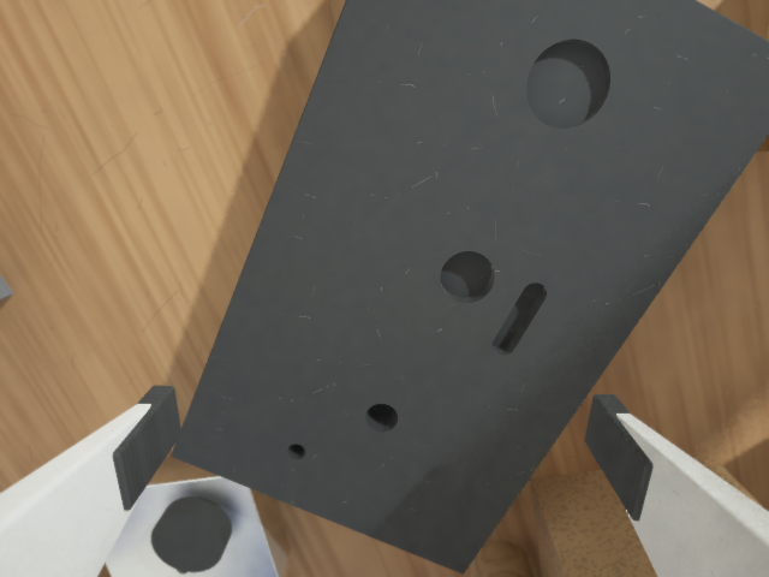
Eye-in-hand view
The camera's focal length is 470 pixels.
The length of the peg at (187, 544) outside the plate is 0.4 inches.
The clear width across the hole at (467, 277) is 0.7 inches.
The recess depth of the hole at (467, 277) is 0.2 inches.
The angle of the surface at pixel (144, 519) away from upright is 90 degrees.
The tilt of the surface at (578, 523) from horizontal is 90 degrees.
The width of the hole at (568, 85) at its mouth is 0.9 inches.
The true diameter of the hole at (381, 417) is 0.4 inches.
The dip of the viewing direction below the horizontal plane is 72 degrees.
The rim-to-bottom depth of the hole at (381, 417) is 0.5 inches.
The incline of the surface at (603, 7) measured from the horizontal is 0 degrees.
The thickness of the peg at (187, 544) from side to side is 1.2 inches.
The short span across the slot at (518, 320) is 0.3 inches.
